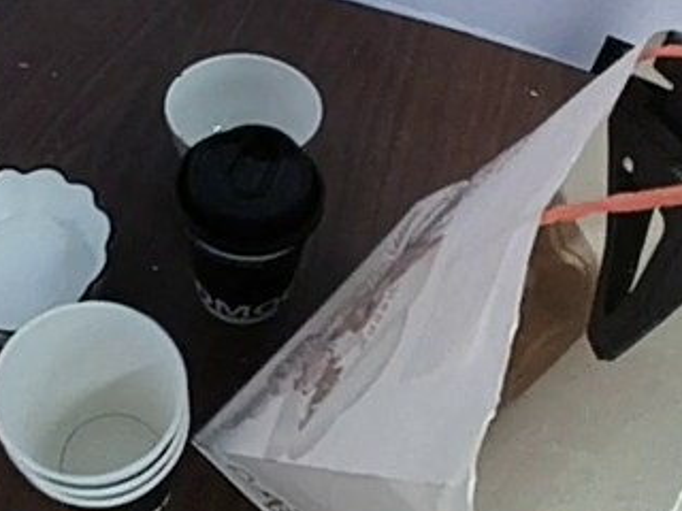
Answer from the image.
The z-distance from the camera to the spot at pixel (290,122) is 55.1 cm.
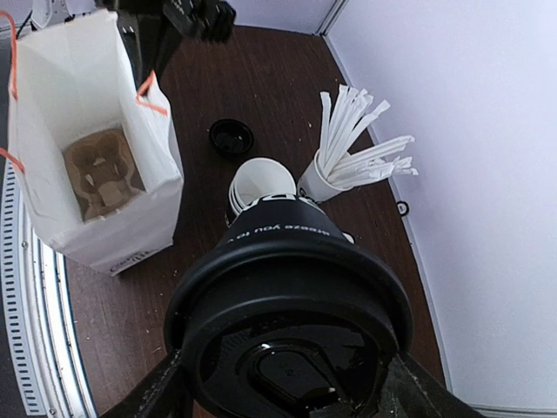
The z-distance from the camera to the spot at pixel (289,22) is 80.1 cm.
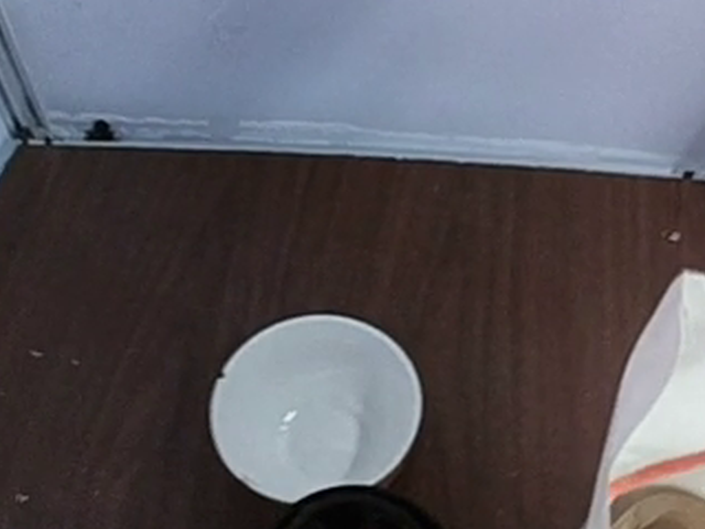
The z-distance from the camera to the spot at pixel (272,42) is 62.2 cm.
